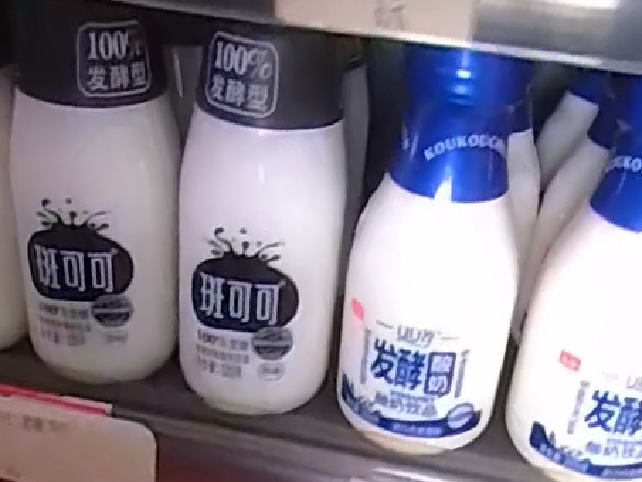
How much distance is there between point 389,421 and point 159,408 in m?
0.090

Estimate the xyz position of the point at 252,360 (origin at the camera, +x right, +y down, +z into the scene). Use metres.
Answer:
(-0.025, 0.044, 0.291)

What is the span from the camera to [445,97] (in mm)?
243

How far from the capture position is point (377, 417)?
28.9 centimetres

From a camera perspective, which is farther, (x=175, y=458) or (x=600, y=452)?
(x=175, y=458)

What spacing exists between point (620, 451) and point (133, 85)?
20.9cm

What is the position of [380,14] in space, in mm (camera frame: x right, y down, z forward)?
(16, -60, 208)

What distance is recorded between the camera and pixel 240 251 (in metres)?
0.270

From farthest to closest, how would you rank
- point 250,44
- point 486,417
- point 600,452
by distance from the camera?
point 486,417
point 600,452
point 250,44

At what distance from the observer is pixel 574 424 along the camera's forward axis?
10.60 inches

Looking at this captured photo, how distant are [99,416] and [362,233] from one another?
0.413 ft

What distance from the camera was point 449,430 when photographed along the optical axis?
0.287 meters

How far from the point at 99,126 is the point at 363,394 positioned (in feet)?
0.444

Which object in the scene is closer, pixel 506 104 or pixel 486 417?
pixel 506 104

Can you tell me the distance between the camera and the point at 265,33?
0.780 ft

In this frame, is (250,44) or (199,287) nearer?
(250,44)

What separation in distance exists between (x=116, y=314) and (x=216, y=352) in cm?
4.1

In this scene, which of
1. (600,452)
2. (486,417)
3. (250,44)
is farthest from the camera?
(486,417)

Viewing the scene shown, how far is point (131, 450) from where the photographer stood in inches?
12.25

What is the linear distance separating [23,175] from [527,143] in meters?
0.205

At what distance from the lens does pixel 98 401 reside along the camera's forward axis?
0.312 metres

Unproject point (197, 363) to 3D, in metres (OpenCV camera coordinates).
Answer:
(-0.046, 0.046, 0.295)

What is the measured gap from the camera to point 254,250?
26.7cm
